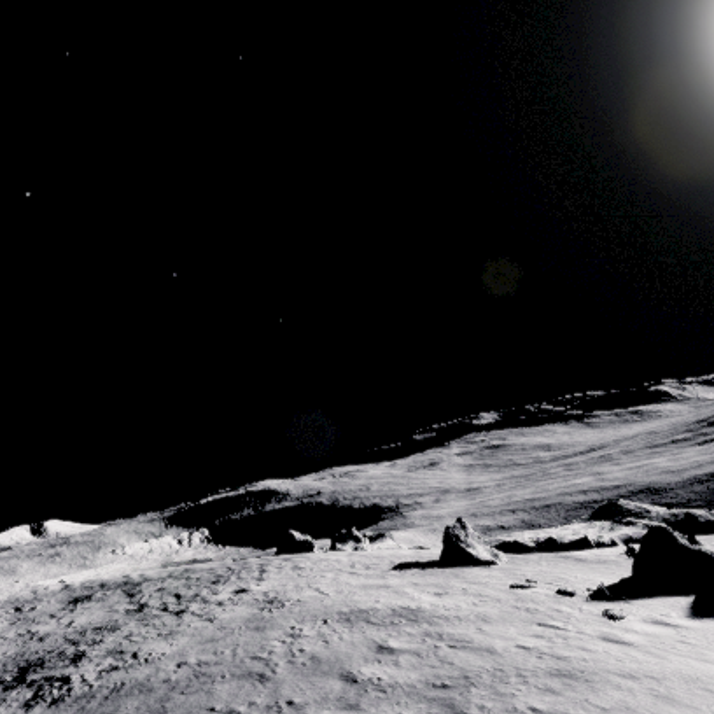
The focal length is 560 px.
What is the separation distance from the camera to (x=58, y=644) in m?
27.0

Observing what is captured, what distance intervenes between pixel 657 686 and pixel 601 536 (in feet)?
102

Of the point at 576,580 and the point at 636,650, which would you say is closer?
the point at 636,650

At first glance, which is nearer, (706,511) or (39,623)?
(39,623)

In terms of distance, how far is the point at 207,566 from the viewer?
44235 mm

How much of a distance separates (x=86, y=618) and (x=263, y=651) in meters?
18.9

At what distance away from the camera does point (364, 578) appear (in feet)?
89.8

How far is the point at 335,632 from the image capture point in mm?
18281

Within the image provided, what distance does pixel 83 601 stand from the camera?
129ft

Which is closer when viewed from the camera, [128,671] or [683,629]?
[683,629]

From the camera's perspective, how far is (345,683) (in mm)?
13726

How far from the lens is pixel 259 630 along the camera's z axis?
20.1m

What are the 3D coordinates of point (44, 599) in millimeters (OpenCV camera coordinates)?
(-21739, 17531, 43049)

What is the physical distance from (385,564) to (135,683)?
17363 mm

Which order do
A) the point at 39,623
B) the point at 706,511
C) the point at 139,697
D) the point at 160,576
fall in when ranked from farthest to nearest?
the point at 706,511, the point at 160,576, the point at 39,623, the point at 139,697

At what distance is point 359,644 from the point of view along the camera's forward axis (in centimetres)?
1653

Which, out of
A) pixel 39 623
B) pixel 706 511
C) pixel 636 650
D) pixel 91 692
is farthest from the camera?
pixel 706 511

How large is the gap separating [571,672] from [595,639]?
292cm

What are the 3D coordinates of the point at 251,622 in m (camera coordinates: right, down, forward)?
(-3.76, 10.10, 21.77)

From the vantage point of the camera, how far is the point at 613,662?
1275 cm

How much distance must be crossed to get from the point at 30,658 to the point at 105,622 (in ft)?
13.7

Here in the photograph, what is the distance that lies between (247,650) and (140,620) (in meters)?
11.8

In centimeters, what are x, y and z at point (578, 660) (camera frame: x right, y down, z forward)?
(541, 741, 1304)
